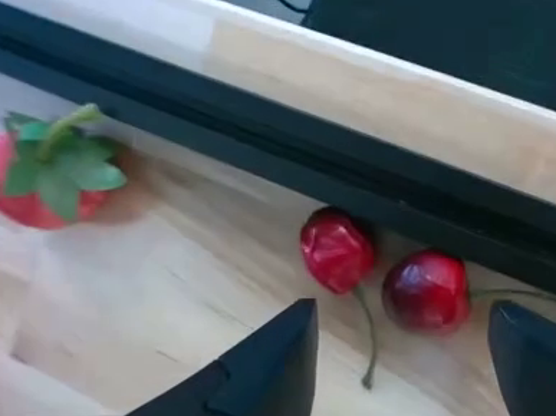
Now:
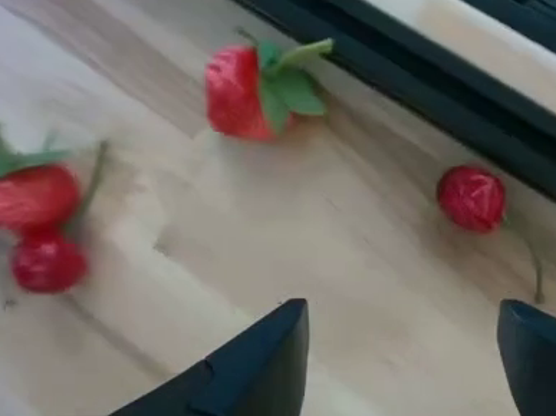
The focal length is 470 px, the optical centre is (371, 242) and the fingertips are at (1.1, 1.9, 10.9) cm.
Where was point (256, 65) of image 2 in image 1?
[19, 150]
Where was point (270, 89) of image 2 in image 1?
[47, 172]
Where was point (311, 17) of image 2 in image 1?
[69, 79]
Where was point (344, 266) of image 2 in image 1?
[207, 344]
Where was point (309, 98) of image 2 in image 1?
[103, 170]
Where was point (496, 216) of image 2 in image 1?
[362, 266]
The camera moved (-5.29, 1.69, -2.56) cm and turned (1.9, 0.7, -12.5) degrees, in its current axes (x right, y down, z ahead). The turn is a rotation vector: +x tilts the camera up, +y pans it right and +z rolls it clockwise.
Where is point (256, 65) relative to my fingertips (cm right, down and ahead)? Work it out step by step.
In image 1: (19, 150)
Lens distortion: small
Corrected for the turn = (19, 150) rotated by (-1.9, -0.7, 12.5) degrees = (40, 91)
Shift in x = 40 − 256 = -216 px
Pixels from centre = 40 − 371 = -331 px
Depth = (focal length × move right − pixels from centre × move ahead) ÷ shift = (470 × (-5.29) − (-331) × (-2.56)) ÷ (-216) = (-2486.3 − 847.36) ÷ (-216) = -3333.66 ÷ (-216) = 15.4 cm
Right of the camera = (x − centre x) × depth ÷ focal length = (256 − 371) × 15.4 ÷ 470 = -3.8 cm
Down from the camera = (y − centre y) × depth ÷ focal length = (65 − 242) × 15.4 ÷ 470 = -5.8 cm
From the fingertips = (right, down, depth) − fingertips = (-3.8, -5.8, 15.4) − (1.1, 1.9, 10.9) = (-4.9, -7.7, 4.5) cm
Is that point where the fingertips would close? no
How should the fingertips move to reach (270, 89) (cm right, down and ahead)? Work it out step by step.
In image 1: (47, 172)
Lens distortion: small
Corrected for the turn = (47, 172) rotated by (-1.9, -0.7, 12.5) degrees = (62, 118)
Shift in x = 62 − 270 = -208 px
Pixels from centre = 62 − 371 = -309 px
Depth = (focal length × move right − pixels from centre × move ahead) ÷ shift = (470 × (-5.29) − (-309) × (-2.56)) ÷ (-208) = (-2486.3 − 791.04) ÷ (-208) = -3277.34 ÷ (-208) = 15.8 cm
Right of the camera = (x − centre x) × depth ÷ focal length = (270 − 371) × 15.8 ÷ 470 = -3.4 cm
Down from the camera = (y − centre y) × depth ÷ focal length = (89 − 242) × 15.8 ÷ 470 = -5.1 cm
From the fingertips = (right, down, depth) − fingertips = (-3.4, -5.1, 15.8) − (1.1, 1.9, 10.9) = (-4.5, -7.0, 4.9) cm
Is that point where the fingertips would close? no
